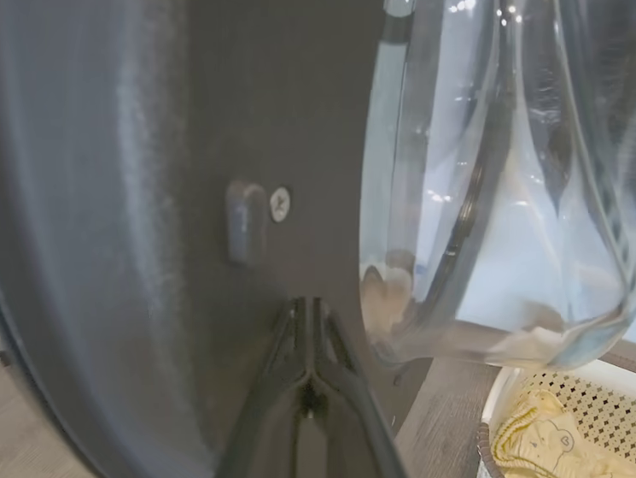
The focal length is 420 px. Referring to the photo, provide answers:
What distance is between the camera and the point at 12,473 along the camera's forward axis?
59.9cm

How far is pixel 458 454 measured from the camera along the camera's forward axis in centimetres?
56.3

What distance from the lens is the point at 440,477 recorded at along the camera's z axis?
1.779 ft

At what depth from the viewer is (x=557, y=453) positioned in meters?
0.46

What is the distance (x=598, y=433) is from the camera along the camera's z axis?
0.53 metres

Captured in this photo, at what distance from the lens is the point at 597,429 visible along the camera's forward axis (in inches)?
20.92

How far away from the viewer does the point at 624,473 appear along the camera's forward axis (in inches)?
19.44

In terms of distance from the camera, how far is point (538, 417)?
0.50m
